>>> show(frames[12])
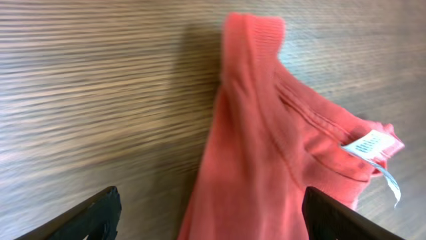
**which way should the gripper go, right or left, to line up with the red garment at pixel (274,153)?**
right

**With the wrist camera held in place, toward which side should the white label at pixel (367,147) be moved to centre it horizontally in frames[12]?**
left

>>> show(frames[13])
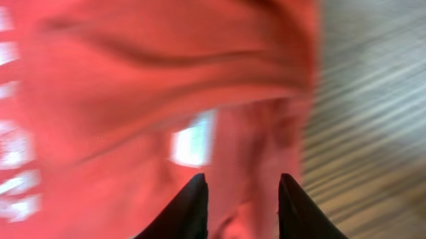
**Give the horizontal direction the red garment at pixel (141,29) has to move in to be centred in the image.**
right

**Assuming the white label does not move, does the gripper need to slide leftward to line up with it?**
yes

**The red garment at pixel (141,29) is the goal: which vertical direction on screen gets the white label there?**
up

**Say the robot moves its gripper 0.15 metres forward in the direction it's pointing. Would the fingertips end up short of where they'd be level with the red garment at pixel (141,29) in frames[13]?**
no

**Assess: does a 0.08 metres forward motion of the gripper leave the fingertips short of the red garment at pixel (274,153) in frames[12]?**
no

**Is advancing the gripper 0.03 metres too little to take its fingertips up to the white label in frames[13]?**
yes

